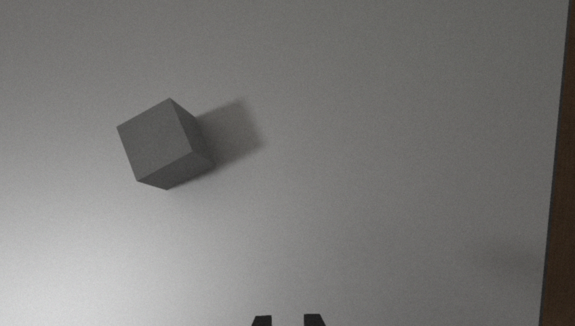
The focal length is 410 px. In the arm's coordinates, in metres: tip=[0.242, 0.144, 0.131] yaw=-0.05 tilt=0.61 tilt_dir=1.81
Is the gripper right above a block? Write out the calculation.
Block: pixel (165, 145)
Spot straight below the gripper: (319, 293)
Gap right in the image ≈ -0.058 m
Gap up in the image ≈ 0.061 m
Image right, in the arm's axes = (cos(yaw), sin(yaw)) = (cos(-0.05), sin(-0.05)) = (0.999, -0.050)
Image up, in the arm's axes = (-sin(yaw), cos(yaw)) = (0.050, 0.999)
Move = gap right × image right + gap up × image up = -0.058 × (0.999, -0.050) + 0.061 × (0.050, 0.999) = (-0.055, 0.064) m
Goal = tip + move = (0.242, 0.144) + (-0.055, 0.064) = (0.187, 0.208) m
Length of the move = √((-0.055)² + 0.064²) = 0.084 m
Lined up (within 0.02 m)? 0.084 ≥ 0.02, so no
